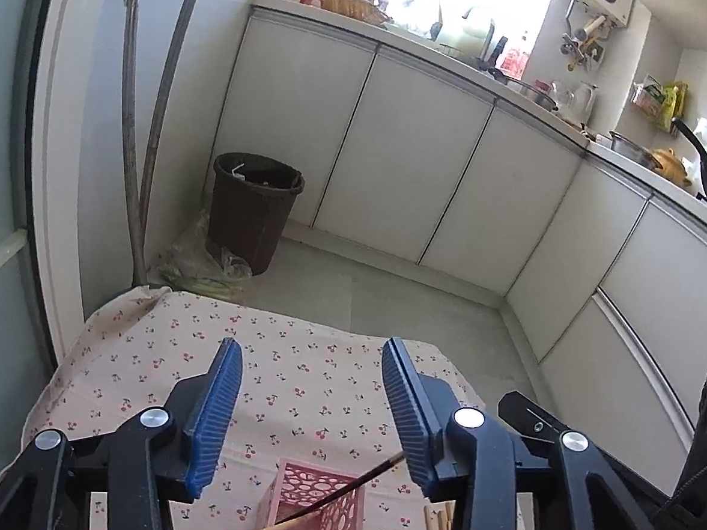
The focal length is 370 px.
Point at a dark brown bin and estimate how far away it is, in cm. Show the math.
Location: (252, 207)
Edges: (213, 194), (284, 226)
Span in pixels = √((284 - 213)² + (226 - 194)²) = 78 px
True span ≈ 21.6 cm
Distance = focal length × true span / span in pixels = 370 × 21.6 / 78 = 102.5 cm
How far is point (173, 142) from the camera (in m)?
0.84
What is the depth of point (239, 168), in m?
1.09
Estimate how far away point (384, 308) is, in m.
1.19
